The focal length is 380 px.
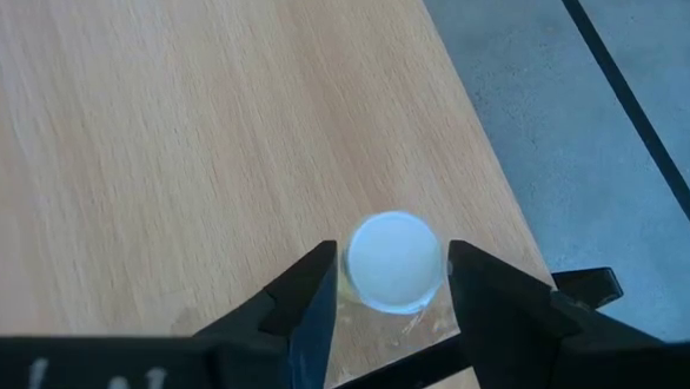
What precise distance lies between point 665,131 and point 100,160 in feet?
5.808

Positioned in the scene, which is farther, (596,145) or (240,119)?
(596,145)

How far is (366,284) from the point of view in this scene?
3.83 inches

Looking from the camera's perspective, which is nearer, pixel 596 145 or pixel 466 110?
pixel 466 110

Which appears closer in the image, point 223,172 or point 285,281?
point 285,281

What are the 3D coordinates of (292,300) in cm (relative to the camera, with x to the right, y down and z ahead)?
(-1.0, 2.0, 7.1)

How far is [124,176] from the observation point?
0.520 ft

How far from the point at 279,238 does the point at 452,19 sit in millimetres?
1437

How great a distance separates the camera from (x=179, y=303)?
148mm

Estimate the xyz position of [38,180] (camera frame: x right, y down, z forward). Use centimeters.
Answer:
(-12.4, -0.5, 15.4)

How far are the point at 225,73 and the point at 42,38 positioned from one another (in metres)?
0.081

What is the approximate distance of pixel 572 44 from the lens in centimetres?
140.7

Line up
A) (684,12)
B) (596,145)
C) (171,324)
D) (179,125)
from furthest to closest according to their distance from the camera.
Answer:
(684,12) → (596,145) → (179,125) → (171,324)

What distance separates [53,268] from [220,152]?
0.077 meters

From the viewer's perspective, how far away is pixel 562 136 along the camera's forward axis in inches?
51.06

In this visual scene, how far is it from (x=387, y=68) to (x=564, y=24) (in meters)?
1.598

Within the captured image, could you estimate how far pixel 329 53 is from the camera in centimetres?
18.4

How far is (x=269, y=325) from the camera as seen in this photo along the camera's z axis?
2.42 inches

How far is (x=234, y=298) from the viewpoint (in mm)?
151

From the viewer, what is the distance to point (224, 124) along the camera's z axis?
0.169 metres

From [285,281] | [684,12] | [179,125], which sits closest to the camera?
[285,281]

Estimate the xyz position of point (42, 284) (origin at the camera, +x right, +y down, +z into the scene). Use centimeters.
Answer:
(-11.5, 3.4, 14.5)

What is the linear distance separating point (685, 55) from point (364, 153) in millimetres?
1929
